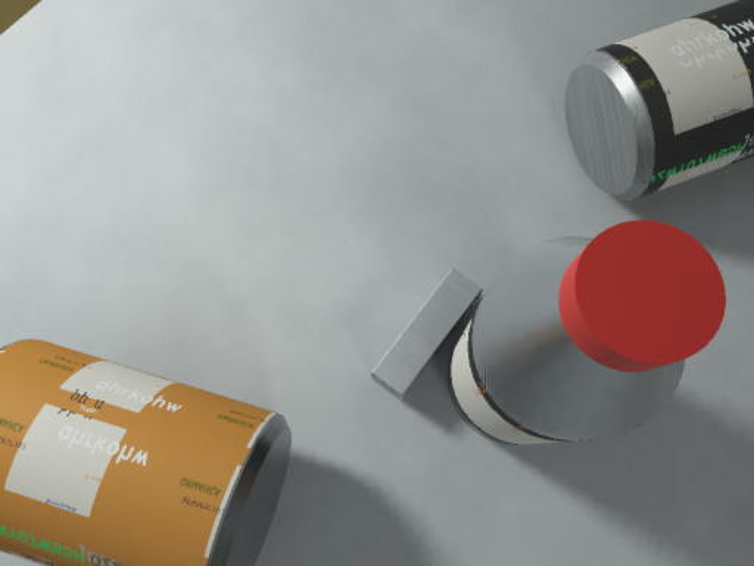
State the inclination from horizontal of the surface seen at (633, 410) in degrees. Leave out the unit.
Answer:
64
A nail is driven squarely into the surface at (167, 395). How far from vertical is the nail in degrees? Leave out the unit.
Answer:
59
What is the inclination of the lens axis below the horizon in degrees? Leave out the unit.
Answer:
75
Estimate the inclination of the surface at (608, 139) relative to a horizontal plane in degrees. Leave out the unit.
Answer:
90
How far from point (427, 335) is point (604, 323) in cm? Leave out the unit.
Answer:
14
